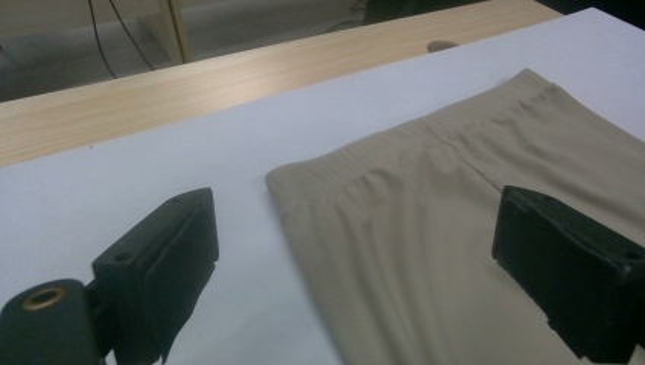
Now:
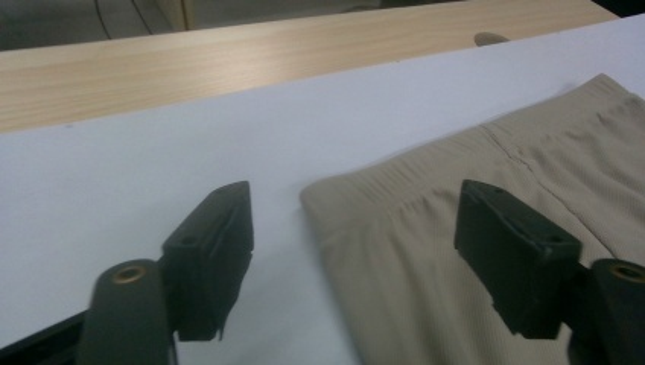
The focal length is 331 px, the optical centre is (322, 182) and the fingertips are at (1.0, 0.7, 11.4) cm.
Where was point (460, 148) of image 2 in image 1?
[396, 137]
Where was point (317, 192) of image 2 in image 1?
[277, 176]
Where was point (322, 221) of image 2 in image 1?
[281, 196]
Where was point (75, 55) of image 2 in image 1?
[91, 93]
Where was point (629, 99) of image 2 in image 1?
[549, 88]
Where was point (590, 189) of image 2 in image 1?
[507, 162]
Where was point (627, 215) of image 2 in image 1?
[539, 181]
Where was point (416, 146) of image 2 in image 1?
[361, 138]
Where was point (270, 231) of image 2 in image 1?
[244, 212]
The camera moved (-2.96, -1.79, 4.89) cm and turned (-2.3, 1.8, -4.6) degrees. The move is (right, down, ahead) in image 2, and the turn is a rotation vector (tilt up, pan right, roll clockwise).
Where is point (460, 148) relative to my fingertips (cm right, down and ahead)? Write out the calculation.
Same point in image 1: (396, 137)
Lens distortion: small
Without the rotation = (396, 137) rotated by (2.3, -1.8, 4.6) degrees = (389, 129)
Disparity in x = 389 - 460 = -71 px
Pixels from centre = 389 - 322 = 67 px
Depth = (focal length * move right - pixels from centre * move ahead) / disparity = (331 * (-2.96) - 67 * 4.89) / (-71) = (-979.76 - 327.63) / (-71) = -1307.39 / (-71) = 18.4 cm
Right of the camera = (x - centre x) * depth / focal length = (460 - 322) * 18.4 / 331 = 7.7 cm
Down from the camera = (y - centre y) * depth / focal length = (148 - 182) * 18.4 / 331 = -1.9 cm
Offset = (right, down, depth) - fingertips = (7.7, -1.9, 18.4) - (1.0, 0.7, 11.4) = (6.7, -2.6, 7.0) cm
Between the fingers? no
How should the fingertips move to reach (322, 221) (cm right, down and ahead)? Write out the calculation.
Same point in image 1: (281, 196)
Lens distortion: small
Without the rotation = (281, 196) rotated by (2.3, -1.8, 4.6) degrees = (270, 179)
Disparity in x = 270 - 322 = -52 px
Pixels from centre = 270 - 322 = -52 px
Depth = (focal length * move right - pixels from centre * move ahead) / disparity = (331 * (-2.96) - (-52) * 4.89) / (-52) = (-979.76 - (-254.28)) / (-52) = -725.48 / (-52) = 14.0 cm
Right of the camera = (x - centre x) * depth / focal length = (322 - 322) * 14.0 / 331 = 0.0 cm
Down from the camera = (y - centre y) * depth / focal length = (221 - 182) * 14.0 / 331 = 1.6 cm
Offset = (right, down, depth) - fingertips = (0.0, 1.6, 14.0) - (1.0, 0.7, 11.4) = (-1.0, 0.9, 2.6) cm
Between the fingers? no
